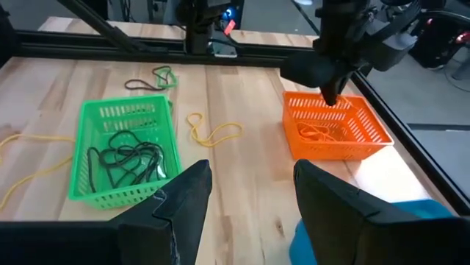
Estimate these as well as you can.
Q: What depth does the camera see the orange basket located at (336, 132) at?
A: I'd estimate 431 mm.
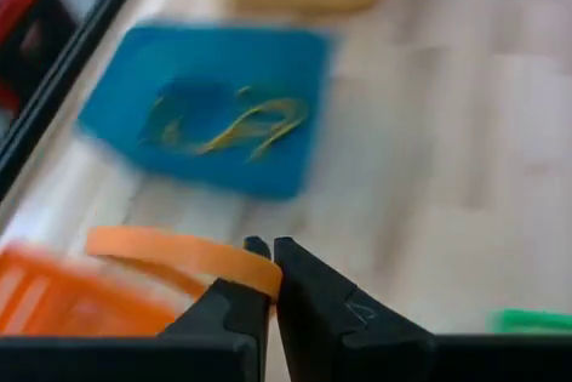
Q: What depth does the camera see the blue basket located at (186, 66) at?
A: I'd estimate 374 mm.
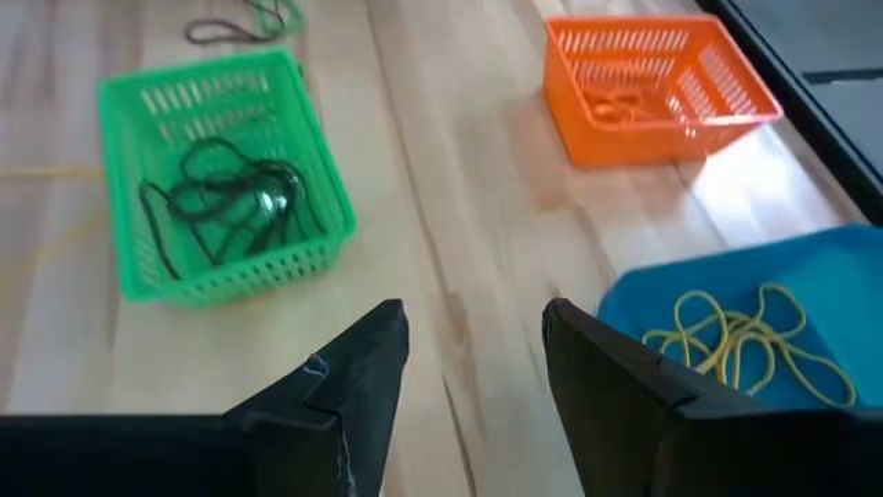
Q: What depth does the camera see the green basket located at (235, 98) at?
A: I'd estimate 304 mm.
